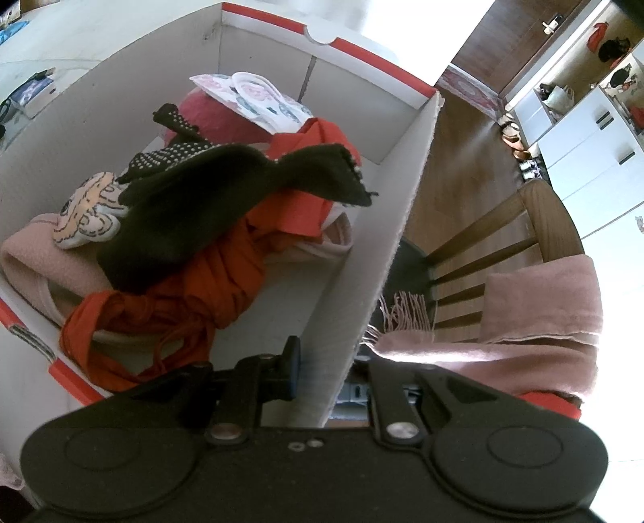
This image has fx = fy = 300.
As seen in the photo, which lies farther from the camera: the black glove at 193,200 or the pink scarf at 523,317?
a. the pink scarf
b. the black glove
a.
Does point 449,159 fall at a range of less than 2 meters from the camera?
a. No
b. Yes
b.
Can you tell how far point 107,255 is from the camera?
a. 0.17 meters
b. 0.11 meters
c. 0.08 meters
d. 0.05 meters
b.
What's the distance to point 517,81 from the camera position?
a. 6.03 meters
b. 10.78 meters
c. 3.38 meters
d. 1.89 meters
d.
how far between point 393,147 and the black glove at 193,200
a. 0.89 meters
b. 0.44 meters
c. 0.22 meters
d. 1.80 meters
c.
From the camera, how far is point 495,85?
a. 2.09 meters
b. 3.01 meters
a.
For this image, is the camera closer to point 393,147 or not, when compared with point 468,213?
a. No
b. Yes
b.
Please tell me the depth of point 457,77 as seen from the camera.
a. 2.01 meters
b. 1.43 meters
a.
